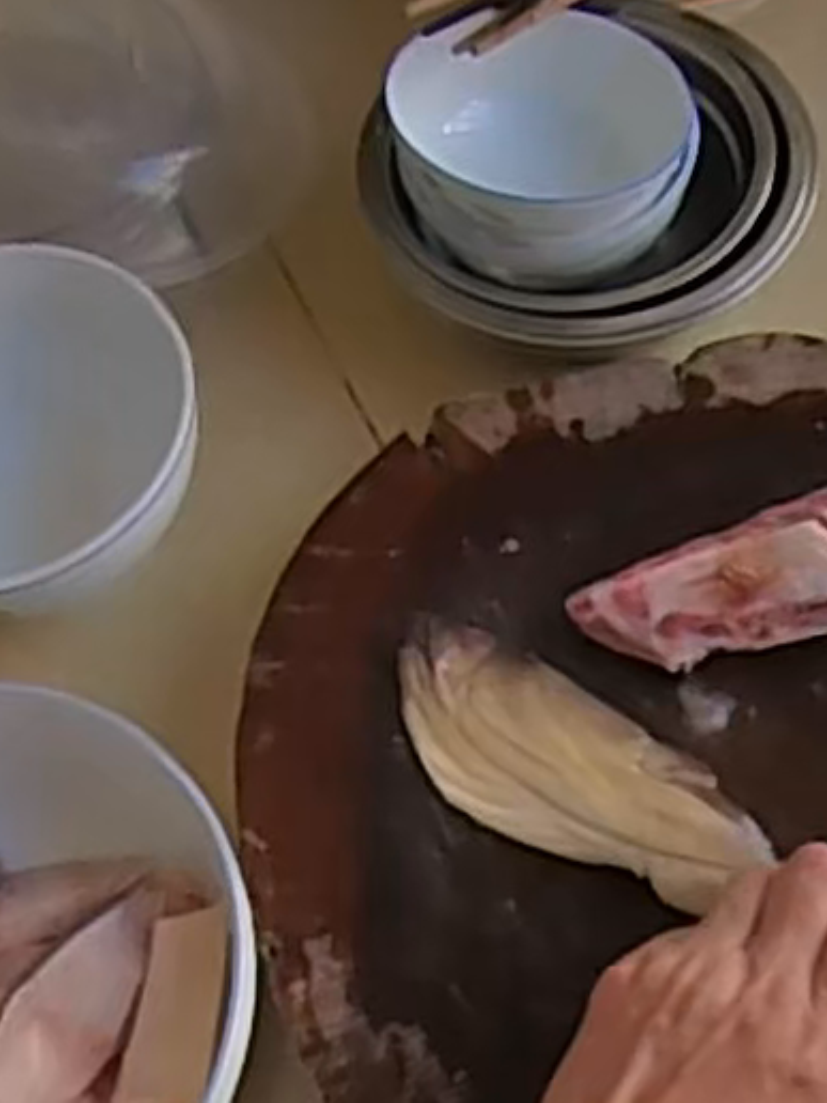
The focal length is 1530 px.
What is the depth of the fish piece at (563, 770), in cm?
46.0
